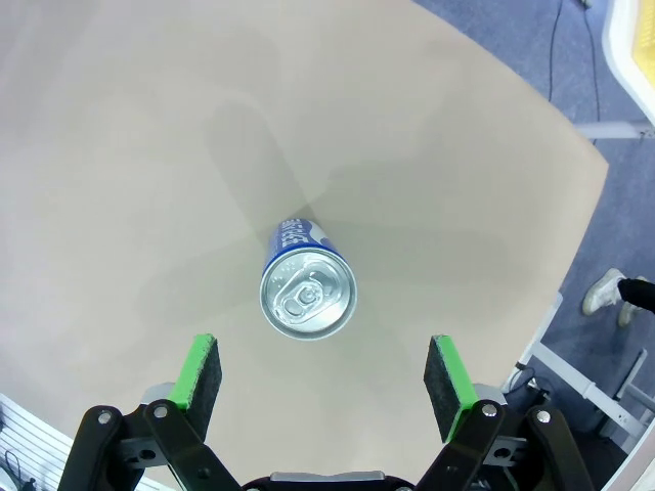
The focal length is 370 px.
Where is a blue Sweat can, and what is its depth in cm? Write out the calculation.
Pixel: (308, 291)
Endpoints: (263, 271), (356, 290)
Apparent span = √((356 − 263)² + (290 − 271)²) = 95 px
Physical span ≈ 5.3 cm
Distance = focal length × physical span / apparent span = 370 × 5.3 / 95 = 20.6 cm
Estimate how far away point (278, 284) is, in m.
0.201
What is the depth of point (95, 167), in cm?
29.2
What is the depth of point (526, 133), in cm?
33.7
